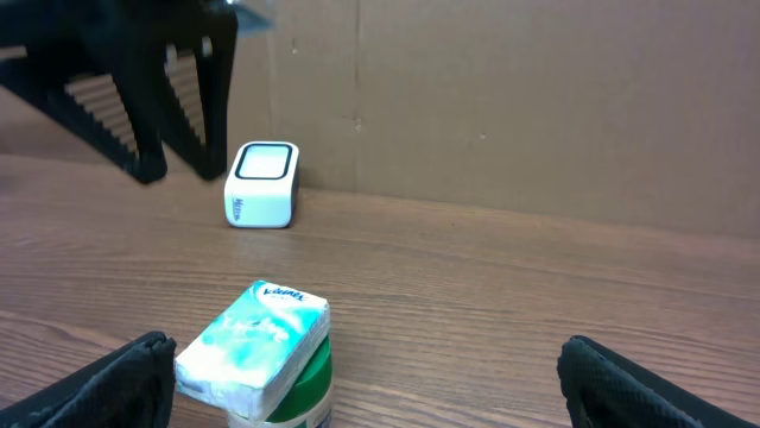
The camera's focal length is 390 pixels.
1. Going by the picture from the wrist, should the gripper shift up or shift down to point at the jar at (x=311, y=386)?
Down.
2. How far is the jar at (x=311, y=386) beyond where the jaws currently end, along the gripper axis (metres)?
Roughly 0.075 meters.
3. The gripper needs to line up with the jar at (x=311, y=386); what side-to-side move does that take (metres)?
Left: 0.035 meters.
